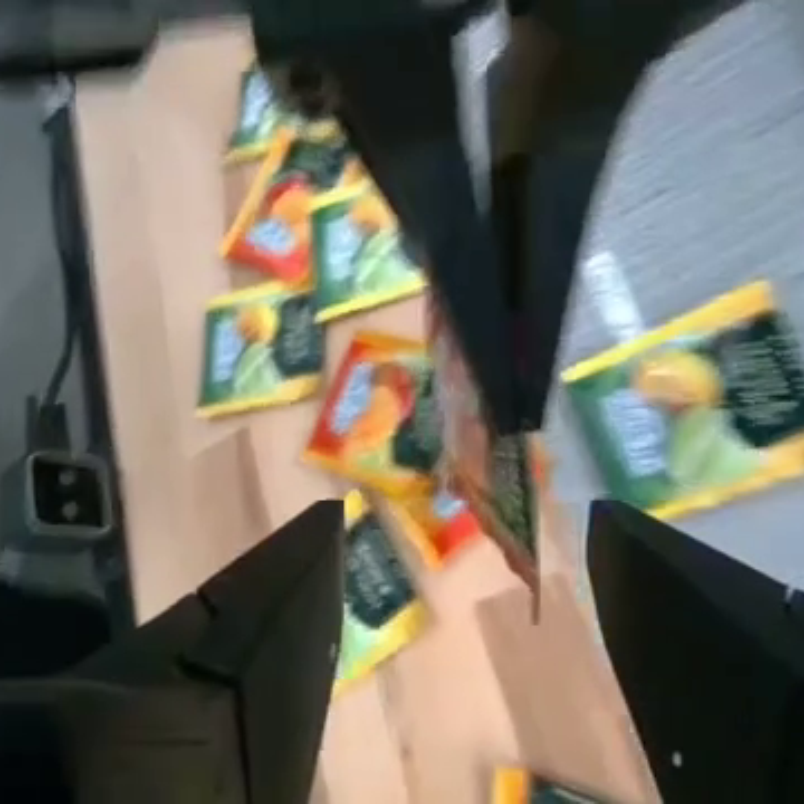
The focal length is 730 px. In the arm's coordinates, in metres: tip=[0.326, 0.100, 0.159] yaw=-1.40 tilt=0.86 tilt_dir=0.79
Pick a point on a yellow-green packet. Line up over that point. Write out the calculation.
Yellow-green packet: at (365, 269)
Spot straight below the gripper: (716, 582)
Gap right in the image ~ -0.137 m
Gap up in the image ~ 0.146 m
Image right, in the arm's axes = (cos(yaw), sin(yaw)) = (cos(-1.40), sin(-1.40)) = (0.170, -0.985)
Image up, in the arm's axes = (-sin(yaw), cos(yaw)) = (0.985, 0.170)
Move = gap right * image right + gap up * image up = -0.137 * (0.170, -0.985) + 0.146 * (0.985, 0.170) = (0.121, 0.160) m
Goal = tip + move = (0.326, 0.100) + (0.121, 0.160) = (0.447, 0.260) m
Length of the move = sqrt(0.121**2 + 0.160**2) = 0.201 m
Lined up before the move (within 0.02 m)? 0.201 >= 0.02, so no
